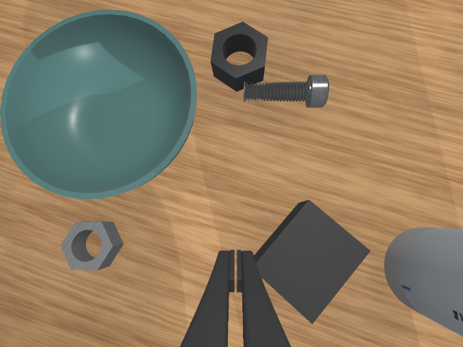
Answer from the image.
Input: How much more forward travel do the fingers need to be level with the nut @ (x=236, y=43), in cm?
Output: 9 cm
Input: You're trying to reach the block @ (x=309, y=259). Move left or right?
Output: right
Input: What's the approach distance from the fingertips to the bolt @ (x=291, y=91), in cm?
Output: 6 cm
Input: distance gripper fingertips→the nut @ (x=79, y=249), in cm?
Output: 9 cm
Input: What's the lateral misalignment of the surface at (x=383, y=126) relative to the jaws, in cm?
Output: right: 9 cm
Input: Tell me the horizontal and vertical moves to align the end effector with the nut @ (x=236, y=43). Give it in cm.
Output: right: 0 cm; up: 9 cm
